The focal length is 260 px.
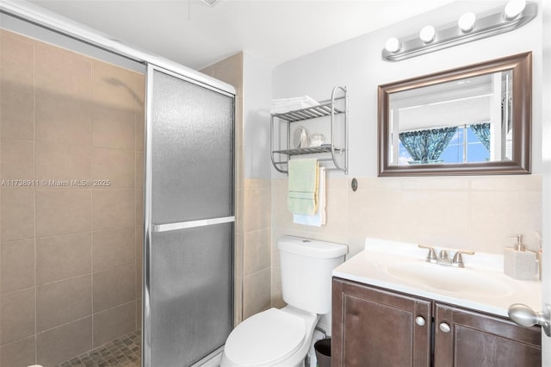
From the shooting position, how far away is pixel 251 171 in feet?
6.20

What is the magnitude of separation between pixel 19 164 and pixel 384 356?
88.0 inches

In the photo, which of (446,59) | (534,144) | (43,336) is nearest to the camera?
(534,144)

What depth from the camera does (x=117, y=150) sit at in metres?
2.07

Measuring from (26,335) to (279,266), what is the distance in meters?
1.65

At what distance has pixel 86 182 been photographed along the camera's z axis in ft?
6.20

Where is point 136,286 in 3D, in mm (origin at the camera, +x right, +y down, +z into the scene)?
(-1157, 856, 2166)

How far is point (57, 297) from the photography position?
175cm

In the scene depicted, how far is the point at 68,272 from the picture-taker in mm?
1796

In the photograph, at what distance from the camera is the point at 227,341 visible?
4.41ft

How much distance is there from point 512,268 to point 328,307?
901 mm

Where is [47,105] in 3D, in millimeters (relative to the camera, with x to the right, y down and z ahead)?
(-1490, -510, 1702)

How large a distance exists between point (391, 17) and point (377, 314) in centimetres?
155

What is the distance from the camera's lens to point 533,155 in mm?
1130

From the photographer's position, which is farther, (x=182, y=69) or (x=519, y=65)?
(x=182, y=69)

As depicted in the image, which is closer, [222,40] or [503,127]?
[503,127]

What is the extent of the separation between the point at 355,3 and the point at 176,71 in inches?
40.7

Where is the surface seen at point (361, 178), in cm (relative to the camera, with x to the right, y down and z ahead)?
(53, -3, 162)

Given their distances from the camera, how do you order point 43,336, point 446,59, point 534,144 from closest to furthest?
1. point 534,144
2. point 446,59
3. point 43,336

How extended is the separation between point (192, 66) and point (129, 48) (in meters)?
0.91

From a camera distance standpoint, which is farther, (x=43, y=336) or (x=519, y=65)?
(x=43, y=336)

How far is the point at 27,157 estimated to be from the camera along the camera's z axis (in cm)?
163

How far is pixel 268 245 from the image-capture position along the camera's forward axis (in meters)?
2.03
